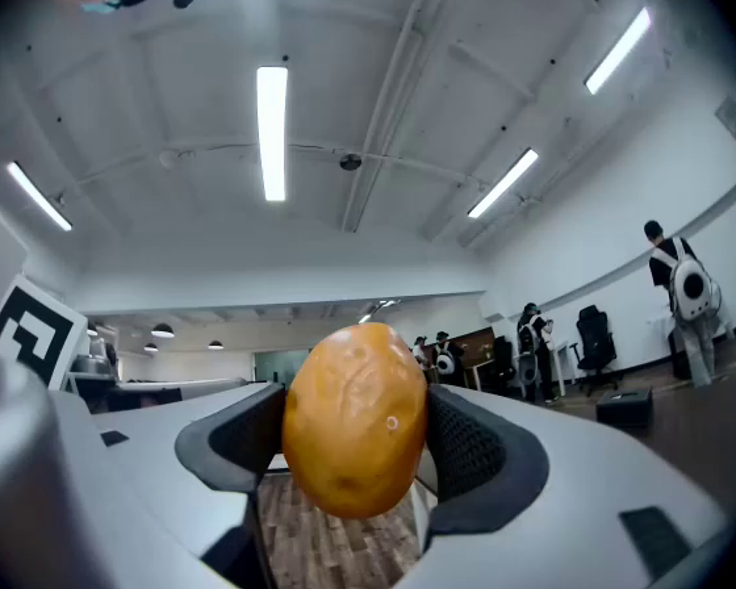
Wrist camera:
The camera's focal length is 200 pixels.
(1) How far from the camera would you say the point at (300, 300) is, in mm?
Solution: 2782 millimeters
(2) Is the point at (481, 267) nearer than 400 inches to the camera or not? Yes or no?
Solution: yes
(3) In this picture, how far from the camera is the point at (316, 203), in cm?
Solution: 284.5 centimeters
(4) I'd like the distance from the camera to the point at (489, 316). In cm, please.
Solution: 389.4 centimeters
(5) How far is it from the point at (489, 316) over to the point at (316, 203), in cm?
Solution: 399.3 centimeters
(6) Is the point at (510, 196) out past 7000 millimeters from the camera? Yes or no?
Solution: no
